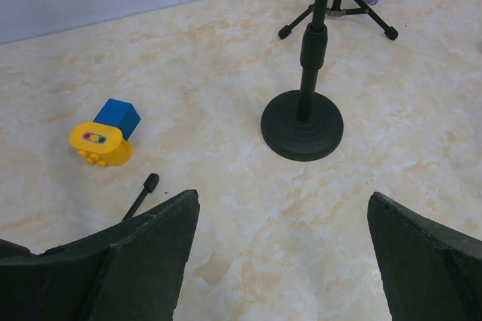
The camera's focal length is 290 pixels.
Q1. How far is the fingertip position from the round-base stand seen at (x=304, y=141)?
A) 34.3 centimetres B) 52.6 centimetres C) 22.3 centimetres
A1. C

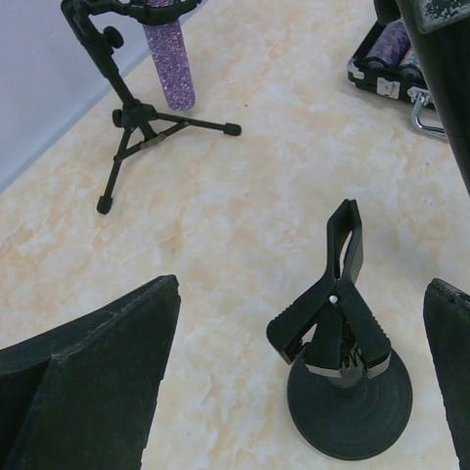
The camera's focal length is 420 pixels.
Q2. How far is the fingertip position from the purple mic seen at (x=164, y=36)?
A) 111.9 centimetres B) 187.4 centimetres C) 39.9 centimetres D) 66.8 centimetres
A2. C

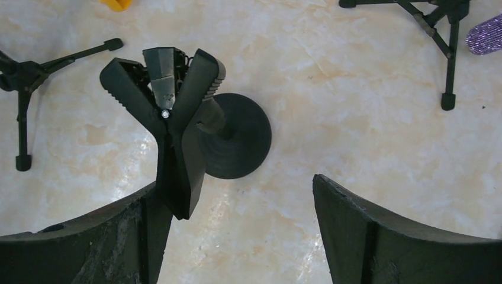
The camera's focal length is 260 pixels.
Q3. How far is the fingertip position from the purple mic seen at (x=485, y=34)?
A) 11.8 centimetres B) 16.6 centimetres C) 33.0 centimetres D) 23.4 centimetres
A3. C

